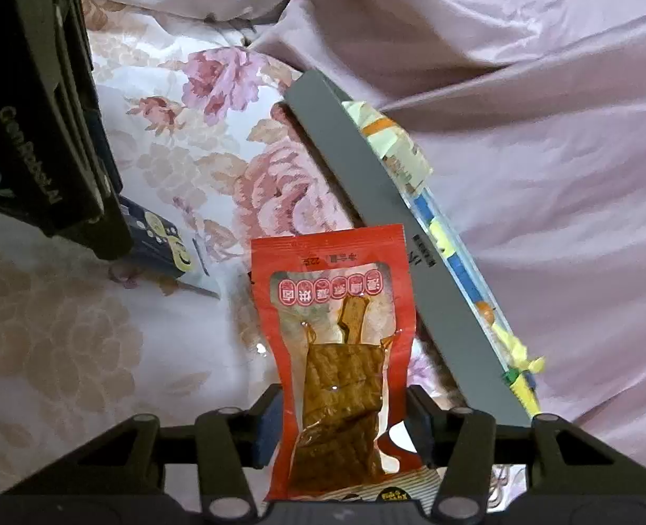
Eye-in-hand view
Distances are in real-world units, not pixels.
**how far between the spot at pixel (539, 22) and the spot at pixel (613, 97)**
16.2 cm

**Which is at a greater distance from the camera, the spot at pixel (613, 97) or the spot at pixel (92, 103)?**
the spot at pixel (613, 97)

**Along the viewing direction, how far away is the spot at pixel (27, 329)?**
13.0 cm

**Give me the range from the camera to the spot at pixel (243, 269).**
26.0 cm

